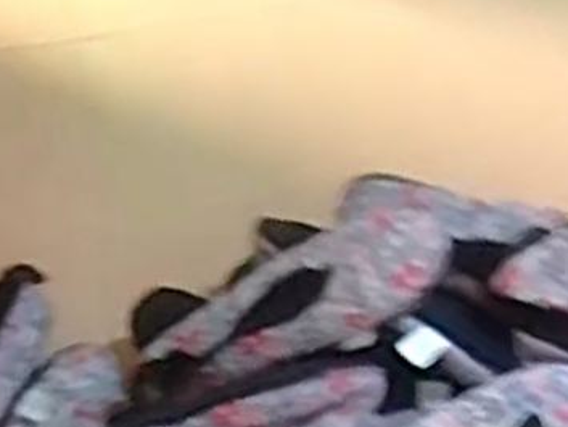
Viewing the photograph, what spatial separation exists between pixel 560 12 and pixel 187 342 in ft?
2.518

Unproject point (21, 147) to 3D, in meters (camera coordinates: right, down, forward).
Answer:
(-0.276, -0.069, 1.348)

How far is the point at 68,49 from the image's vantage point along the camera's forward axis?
1.373m

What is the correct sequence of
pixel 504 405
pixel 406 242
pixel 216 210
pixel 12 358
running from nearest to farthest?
1. pixel 504 405
2. pixel 406 242
3. pixel 12 358
4. pixel 216 210

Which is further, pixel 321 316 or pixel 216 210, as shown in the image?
pixel 216 210

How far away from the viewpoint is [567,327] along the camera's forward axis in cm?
93.5

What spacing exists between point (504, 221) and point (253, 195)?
0.398 meters

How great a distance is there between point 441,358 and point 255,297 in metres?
0.146

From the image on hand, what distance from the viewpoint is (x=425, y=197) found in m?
1.019

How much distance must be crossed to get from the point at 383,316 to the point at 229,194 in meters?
0.462

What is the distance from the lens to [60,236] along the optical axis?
1.333 metres

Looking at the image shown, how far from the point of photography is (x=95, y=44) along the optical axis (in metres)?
1.389

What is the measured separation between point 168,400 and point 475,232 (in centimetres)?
27.1

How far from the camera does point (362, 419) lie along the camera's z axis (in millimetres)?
877

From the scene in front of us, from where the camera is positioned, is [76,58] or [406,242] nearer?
[406,242]

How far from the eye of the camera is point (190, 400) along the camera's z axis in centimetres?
94.1

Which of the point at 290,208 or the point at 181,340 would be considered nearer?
the point at 181,340

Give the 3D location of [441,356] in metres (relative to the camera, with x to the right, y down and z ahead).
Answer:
(0.113, 0.103, 0.918)

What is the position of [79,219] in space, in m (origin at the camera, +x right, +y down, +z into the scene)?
(-0.213, 0.007, 1.336)

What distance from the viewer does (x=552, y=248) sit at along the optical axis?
935 mm

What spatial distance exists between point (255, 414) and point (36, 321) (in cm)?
28.8

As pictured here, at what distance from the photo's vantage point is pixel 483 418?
2.727 ft

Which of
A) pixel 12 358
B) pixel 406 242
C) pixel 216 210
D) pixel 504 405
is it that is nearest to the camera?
pixel 504 405
